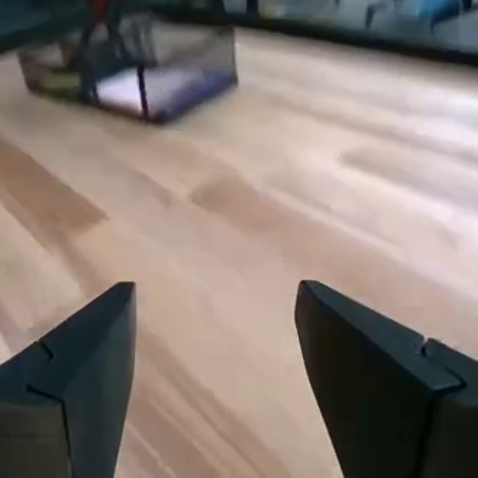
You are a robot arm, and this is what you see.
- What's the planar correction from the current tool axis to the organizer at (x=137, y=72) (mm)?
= 51 to the left, 33 up
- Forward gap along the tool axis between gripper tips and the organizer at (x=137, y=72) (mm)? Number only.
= 342
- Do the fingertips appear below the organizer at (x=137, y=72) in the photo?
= yes
